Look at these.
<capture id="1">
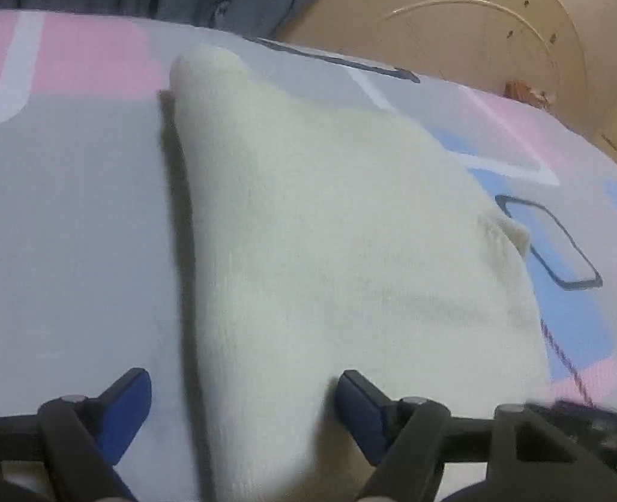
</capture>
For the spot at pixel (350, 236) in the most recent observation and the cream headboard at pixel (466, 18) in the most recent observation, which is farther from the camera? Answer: the cream headboard at pixel (466, 18) in the most recent observation
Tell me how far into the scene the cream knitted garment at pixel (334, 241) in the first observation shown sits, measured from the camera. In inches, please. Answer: ~7.9 inches
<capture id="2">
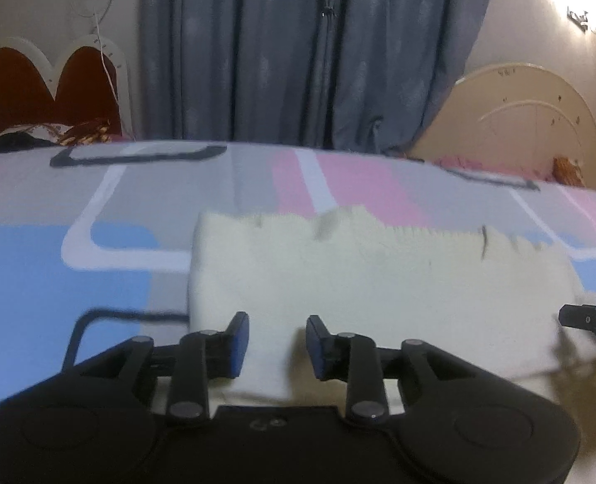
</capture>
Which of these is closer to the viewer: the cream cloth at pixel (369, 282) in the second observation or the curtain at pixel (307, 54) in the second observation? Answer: the cream cloth
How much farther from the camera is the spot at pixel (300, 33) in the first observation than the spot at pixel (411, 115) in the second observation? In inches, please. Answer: 7.2 inches
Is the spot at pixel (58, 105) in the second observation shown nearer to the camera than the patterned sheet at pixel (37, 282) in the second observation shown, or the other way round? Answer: the patterned sheet at pixel (37, 282) in the second observation shown
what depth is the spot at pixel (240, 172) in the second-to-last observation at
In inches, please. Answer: ~7.8 inches
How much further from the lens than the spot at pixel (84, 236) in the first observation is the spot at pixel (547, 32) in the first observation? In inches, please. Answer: ~54.6 inches
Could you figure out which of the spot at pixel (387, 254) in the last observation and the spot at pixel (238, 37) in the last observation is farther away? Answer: the spot at pixel (238, 37) in the last observation
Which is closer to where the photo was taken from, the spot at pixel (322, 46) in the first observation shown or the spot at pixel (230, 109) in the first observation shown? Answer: the spot at pixel (230, 109) in the first observation shown
